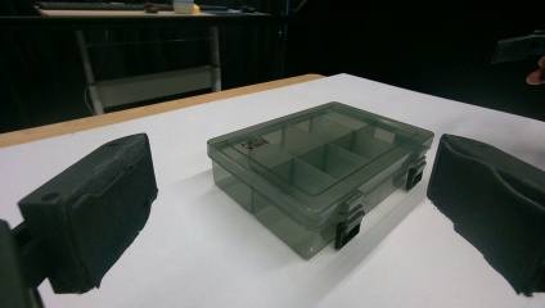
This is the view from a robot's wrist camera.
[request] Estimate the camera's range to point x=251, y=58.
1. 264.6 cm 2. 186.4 cm
[reply] 2
[request] How much larger is the depth of point x=165, y=22 than that of point x=383, y=134?
1. 8.0 cm 2. 76.8 cm 3. 36.2 cm 4. 17.0 cm
[reply] 2
[request] Is point x=174, y=195 farther from the camera than point x=197, y=16, or is it the other way around?
1. point x=174, y=195 2. point x=197, y=16
[reply] 2
[request] point x=369, y=214 vs point x=120, y=276, which is further away
1. point x=369, y=214 2. point x=120, y=276
[reply] 1
[request] How far from point x=383, y=134 is point x=174, y=195?
1. 24.1 cm 2. 13.8 cm
[reply] 1
[request] How far is point x=369, y=214 to point x=251, y=58?
1. 85.2 cm 2. 122.9 cm 3. 255.7 cm 4. 177.3 cm
[reply] 4
